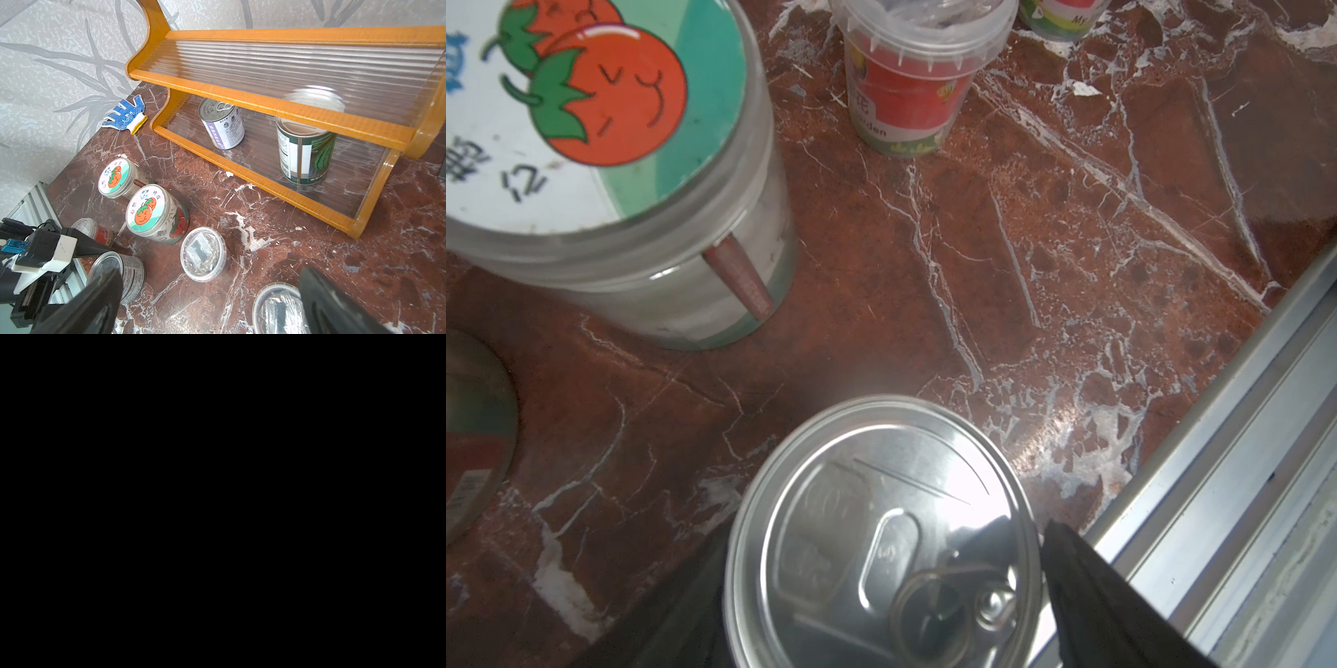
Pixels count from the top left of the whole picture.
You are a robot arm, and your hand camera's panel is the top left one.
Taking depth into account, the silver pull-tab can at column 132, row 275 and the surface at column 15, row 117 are 603 mm apart.
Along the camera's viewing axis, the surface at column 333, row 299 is 74 mm out.
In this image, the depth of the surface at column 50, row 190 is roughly 569 mm.
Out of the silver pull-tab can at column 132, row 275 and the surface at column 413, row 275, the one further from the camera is the silver pull-tab can at column 132, row 275.
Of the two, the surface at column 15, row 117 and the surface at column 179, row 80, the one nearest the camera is the surface at column 179, row 80.
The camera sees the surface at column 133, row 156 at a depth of 517 mm.
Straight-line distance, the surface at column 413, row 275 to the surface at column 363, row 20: 463 mm.
